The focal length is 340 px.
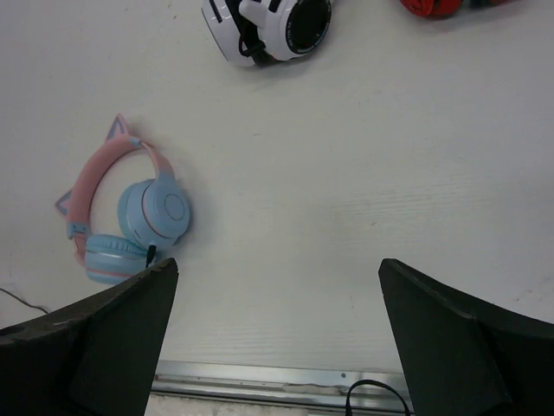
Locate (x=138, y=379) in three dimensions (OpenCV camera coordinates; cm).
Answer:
(-4.6, 5.4, 10.8)

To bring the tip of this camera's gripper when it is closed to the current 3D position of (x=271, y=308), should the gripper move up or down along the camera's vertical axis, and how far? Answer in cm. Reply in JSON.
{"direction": "down", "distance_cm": 8.6}

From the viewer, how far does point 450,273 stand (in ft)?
1.074

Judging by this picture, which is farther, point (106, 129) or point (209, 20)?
point (106, 129)

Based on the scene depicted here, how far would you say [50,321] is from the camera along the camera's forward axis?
80 millimetres

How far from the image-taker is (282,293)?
14.97 inches

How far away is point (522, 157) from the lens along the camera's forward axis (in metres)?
0.323

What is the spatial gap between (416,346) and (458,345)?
0.091 ft

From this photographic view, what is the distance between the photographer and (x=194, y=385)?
396 mm

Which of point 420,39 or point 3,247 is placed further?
point 3,247

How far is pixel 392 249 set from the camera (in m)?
0.349

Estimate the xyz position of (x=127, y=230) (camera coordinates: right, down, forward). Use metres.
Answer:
(-0.170, 0.022, 0.376)

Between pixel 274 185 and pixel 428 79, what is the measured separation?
0.205 m

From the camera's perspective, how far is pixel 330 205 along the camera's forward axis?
379mm

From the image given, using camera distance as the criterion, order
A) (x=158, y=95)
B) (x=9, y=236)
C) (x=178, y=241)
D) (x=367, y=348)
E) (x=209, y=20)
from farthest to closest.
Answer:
1. (x=9, y=236)
2. (x=158, y=95)
3. (x=178, y=241)
4. (x=209, y=20)
5. (x=367, y=348)

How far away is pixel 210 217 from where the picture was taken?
42.8 cm

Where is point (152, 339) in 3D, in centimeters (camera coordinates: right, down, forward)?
(-4.6, 4.6, 12.0)

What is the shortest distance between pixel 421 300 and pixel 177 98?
46.0 centimetres

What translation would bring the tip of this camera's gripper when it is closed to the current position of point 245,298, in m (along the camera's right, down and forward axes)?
(-0.040, 0.079, 0.246)

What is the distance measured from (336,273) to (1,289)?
53.7cm

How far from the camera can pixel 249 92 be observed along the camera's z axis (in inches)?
17.36

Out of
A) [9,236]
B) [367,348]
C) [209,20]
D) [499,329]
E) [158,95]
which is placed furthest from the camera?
[9,236]

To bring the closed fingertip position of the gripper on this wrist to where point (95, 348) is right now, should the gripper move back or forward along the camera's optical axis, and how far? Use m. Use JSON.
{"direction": "back", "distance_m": 0.065}

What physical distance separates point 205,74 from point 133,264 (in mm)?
272

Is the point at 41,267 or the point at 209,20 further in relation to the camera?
the point at 41,267

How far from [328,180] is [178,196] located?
0.181 metres

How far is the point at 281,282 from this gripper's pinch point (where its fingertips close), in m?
0.241
